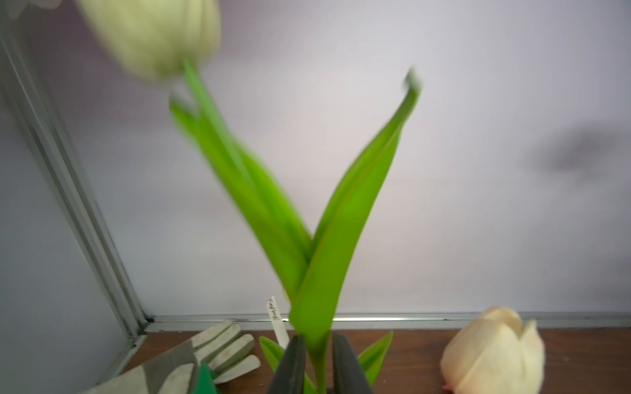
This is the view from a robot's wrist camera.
Which lies at a shorter distance from the camera: the spot at pixel (566,30) or the grey glove at (204,351)?
[A] the grey glove at (204,351) [B] the spot at pixel (566,30)
Answer:
B
Judging from the image, how far is the grey glove at (204,351) from the spot at pixel (411,369)?
[A] 37.0 centimetres [B] 79.1 centimetres [C] 169.0 centimetres [D] 17.3 centimetres
Answer:
A
Estimate the camera's range to the spot at pixel (280,120).
[A] 49.2 centimetres [B] 110.0 centimetres [C] 32.9 centimetres [D] 73.5 centimetres
Answer:
C
Check whether the distance from the camera to the spot at pixel (411,369) is below 70 centimetres.
[A] Yes [B] No
Answer:
A
How far back from the lens is the spot at pixel (418,73)?
[A] 30.6 centimetres [B] 14.5 centimetres [C] 21.1 centimetres
Answer:
A
